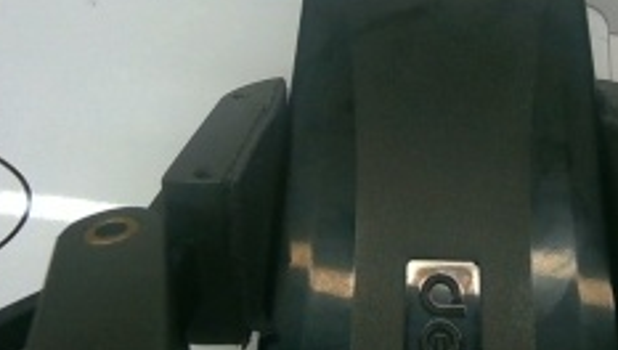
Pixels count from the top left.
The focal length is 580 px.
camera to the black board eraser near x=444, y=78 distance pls about 3.4in
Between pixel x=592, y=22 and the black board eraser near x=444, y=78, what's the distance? about 2.3in
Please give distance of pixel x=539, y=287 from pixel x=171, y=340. about 1.8in
